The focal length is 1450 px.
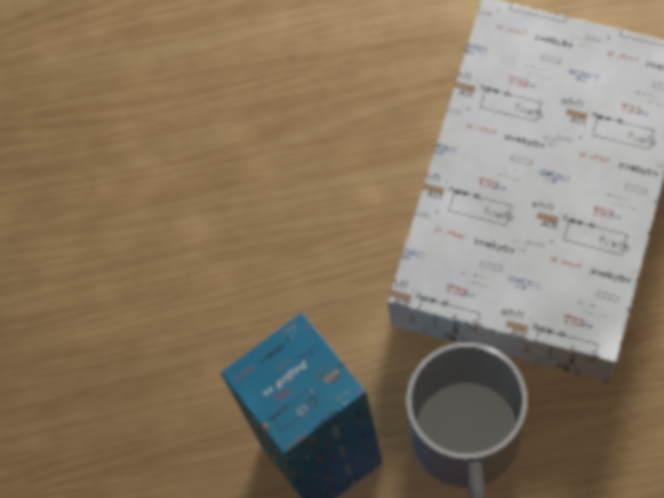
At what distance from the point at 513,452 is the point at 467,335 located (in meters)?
0.101

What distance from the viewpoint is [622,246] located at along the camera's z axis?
3.537 feet

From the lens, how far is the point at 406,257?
1.090 metres

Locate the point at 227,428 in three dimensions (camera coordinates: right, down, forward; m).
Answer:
(-0.080, 0.137, 1.110)

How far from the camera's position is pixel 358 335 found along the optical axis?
112.9 cm

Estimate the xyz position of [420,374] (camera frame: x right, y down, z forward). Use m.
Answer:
(0.063, 0.088, 1.021)

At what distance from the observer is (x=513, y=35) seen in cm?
115.0

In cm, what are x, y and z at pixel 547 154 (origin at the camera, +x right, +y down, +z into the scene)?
(16.5, -7.3, 111.0)

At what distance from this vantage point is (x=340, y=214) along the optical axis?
3.828ft

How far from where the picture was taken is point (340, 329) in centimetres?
113.2

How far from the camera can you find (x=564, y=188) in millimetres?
1099

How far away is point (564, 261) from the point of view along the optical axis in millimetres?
1078

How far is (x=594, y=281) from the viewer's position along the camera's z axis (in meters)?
1.070
